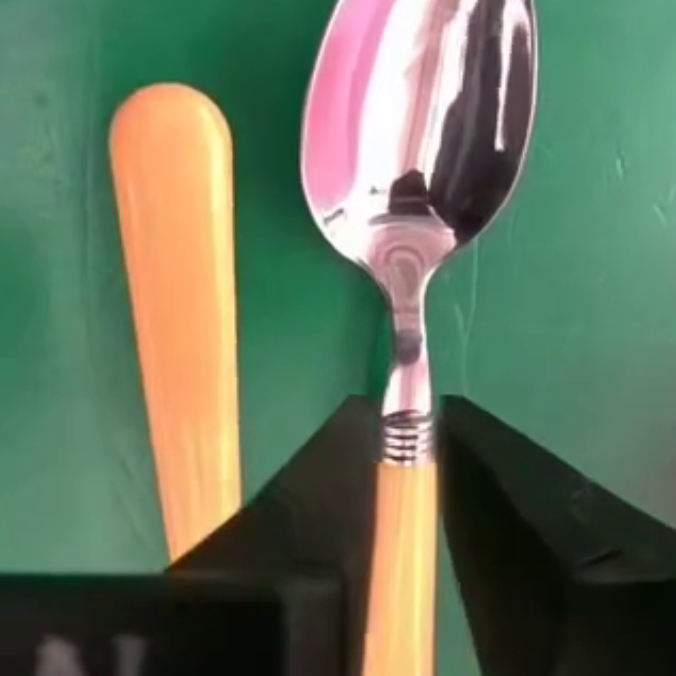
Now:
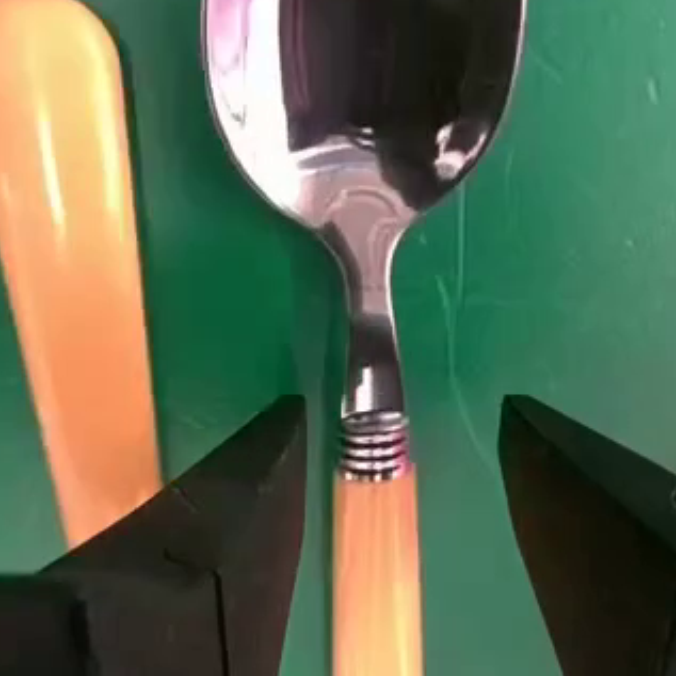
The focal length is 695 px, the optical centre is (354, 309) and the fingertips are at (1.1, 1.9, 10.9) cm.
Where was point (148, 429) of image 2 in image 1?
[233, 426]
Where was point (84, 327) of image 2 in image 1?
[197, 343]
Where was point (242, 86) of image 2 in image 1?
[327, 162]
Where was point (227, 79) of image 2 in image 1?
[317, 158]
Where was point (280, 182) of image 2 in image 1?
[341, 229]
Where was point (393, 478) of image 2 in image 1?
[418, 465]
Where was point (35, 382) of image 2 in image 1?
[148, 391]
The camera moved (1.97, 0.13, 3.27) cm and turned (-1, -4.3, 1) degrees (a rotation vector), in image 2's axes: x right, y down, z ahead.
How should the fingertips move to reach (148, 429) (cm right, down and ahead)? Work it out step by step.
Match in image 1: (233, 426)
Lens distortion: small
With the camera's turn undone = (233, 426) rotated by (1, 4.3, -1) degrees = (288, 414)
Shift in x = 288 − 148 = 140 px
Pixels from centre = 288 − 354 = -66 px
Depth = (focal length × move right − pixels from centre × move ahead) ÷ shift = (695 × 1.97 − (-66) × 3.27) ÷ 140 = (1369.15 − (-215.82)) ÷ 140 = 1584.97 ÷ 140 = 11.3 cm
Right of the camera = (x − centre x) × depth ÷ focal length = (148 − 354) × 11.3 ÷ 695 = -3.3 cm
Down from the camera = (y − centre y) × depth ÷ focal length = (429 − 309) × 11.3 ÷ 695 = 2.0 cm
From the fingertips = (right, down, depth) − fingertips = (-3.3, 2.0, 11.3) − (1.1, 1.9, 10.9) = (-4.4, 0.1, 0.4) cm
Is that point where the fingertips would close? maybe
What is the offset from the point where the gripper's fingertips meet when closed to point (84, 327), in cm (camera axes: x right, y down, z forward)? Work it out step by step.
Match in image 1: (197, 343)
Lens distortion: small
With the camera's turn undone = (197, 343) rotated by (1, 4.3, -1) degrees = (252, 333)
Shift in x = 252 − 84 = 168 px
Pixels from centre = 252 − 354 = -102 px
Depth = (focal length × move right − pixels from centre × move ahead) ÷ shift = (695 × 1.97 − (-102) × 3.27) ÷ 168 = (1369.15 − (-333.54)) ÷ 168 = 1702.69 ÷ 168 = 10.1 cm
Right of the camera = (x − centre x) × depth ÷ focal length = (84 − 354) × 10.1 ÷ 695 = -3.9 cm
Down from the camera = (y − centre y) × depth ÷ focal length = (327 − 309) × 10.1 ÷ 695 = 0.3 cm
From the fingertips = (right, down, depth) − fingertips = (-3.9, 0.3, 10.1) − (1.1, 1.9, 10.9) = (-5.0, -1.6, -0.8) cm
Is that point where the fingertips would close? no
